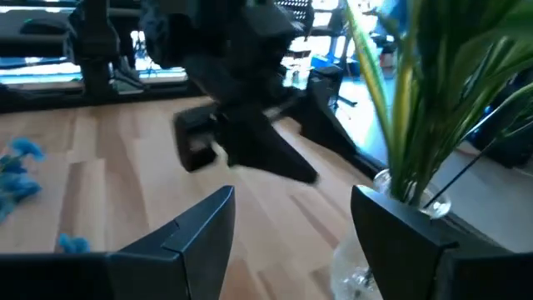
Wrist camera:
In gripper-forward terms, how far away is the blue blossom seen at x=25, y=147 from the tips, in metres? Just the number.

0.206

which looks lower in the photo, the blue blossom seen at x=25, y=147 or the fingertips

the fingertips

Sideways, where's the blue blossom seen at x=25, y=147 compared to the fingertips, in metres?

0.308 to the left

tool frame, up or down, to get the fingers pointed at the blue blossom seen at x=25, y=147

down

